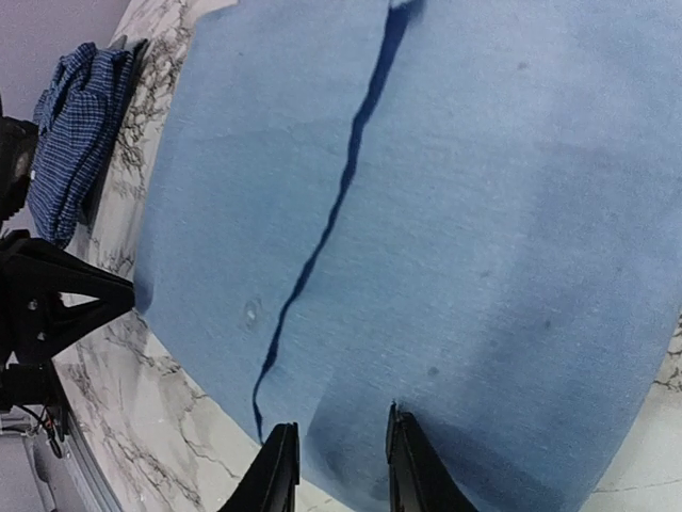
more distant of the point at 289,98 / the shirt at 447,213: The point at 289,98
the point at 84,76 range from camera: 31 cm
camera range to the point at 144,371: 23 cm
estimated 3D distance, the point at 144,371 to the shirt at 447,213: 22 cm
